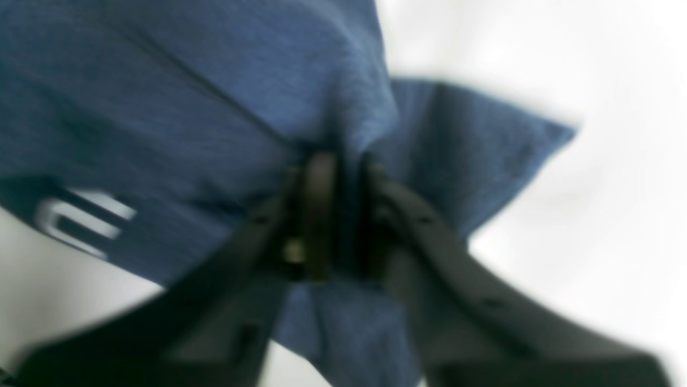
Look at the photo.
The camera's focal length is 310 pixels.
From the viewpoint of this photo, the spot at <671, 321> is 184 millimeters away.
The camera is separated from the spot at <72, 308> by 179 millimeters.
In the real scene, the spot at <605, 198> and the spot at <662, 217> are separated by 38 millimeters, point to point.
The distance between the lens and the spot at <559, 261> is 183 millimeters.
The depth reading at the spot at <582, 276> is 184 millimeters.
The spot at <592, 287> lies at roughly 184 millimeters from the camera.
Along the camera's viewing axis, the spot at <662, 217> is 183 millimeters out.
